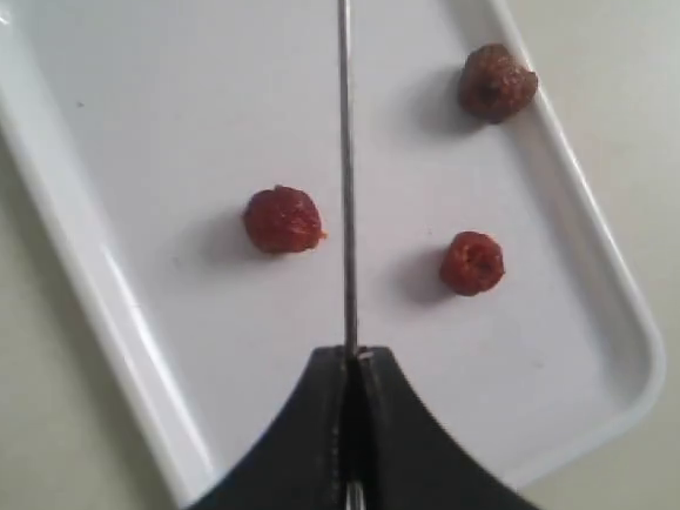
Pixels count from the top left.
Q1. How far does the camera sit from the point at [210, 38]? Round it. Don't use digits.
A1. nine inches

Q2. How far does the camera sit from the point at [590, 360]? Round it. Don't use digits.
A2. nine inches

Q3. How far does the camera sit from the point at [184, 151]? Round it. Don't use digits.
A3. nine inches

